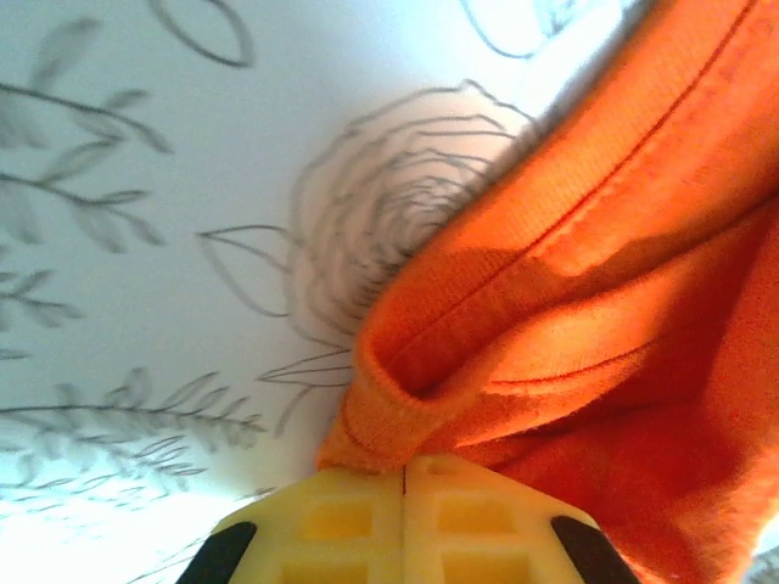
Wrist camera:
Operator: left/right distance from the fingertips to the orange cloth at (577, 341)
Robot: 29mm to the right
